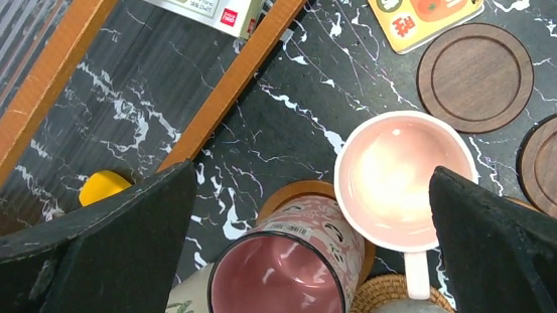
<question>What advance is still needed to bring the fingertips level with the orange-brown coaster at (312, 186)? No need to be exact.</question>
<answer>0.10 meters.</answer>
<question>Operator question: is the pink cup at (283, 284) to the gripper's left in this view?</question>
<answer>yes</answer>
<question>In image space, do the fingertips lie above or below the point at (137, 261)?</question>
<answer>In the shot, the fingertips are above the point at (137, 261).</answer>
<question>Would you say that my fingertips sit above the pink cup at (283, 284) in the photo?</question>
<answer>Yes.</answer>
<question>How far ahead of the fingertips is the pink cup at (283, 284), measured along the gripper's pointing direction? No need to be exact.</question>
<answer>I'd say 0.02 meters.</answer>
